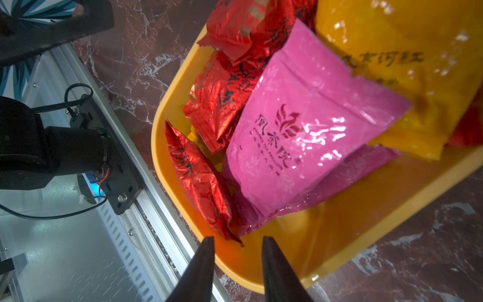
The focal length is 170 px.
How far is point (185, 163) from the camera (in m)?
0.117
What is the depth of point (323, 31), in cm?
7.4
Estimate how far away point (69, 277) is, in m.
0.333
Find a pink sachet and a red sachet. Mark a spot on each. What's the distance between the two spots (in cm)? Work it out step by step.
Pink sachet: at (314, 112), depth ≈ 7.0 cm
Red sachet: at (202, 180), depth ≈ 10.9 cm
Offset in the image plane ≈ 6.4 cm
Depth offset = 10.9 - 7.0 = 3.9 cm
Straight-line distance = sqrt(offset in the image plane^2 + depth offset^2) = sqrt(6.4^2 + 3.9^2) = 7.5 cm
